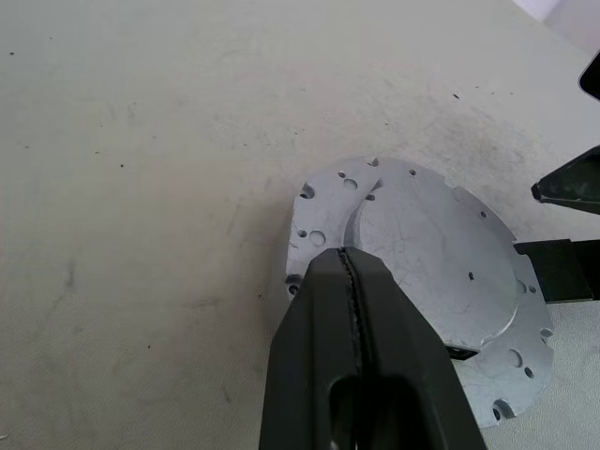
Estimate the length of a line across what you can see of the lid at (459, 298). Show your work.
Actual size ≈ 10.5 cm
Edges: (300, 191), (552, 361)
Apparent size = √((552 - 300)² + (361 - 191)²) = 304 px
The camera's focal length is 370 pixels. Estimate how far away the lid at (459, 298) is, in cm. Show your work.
Distance from the camera = focal length × actual size / apparent size = 370 × 10.5 / 304 = 12.8 cm
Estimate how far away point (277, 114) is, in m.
0.204
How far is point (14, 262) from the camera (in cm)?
12.1
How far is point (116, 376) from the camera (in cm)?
11.3
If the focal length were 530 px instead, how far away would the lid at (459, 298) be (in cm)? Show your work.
Distance from the camera = focal length × actual size / apparent size = 530 × 10.5 / 304 = 18.3 cm
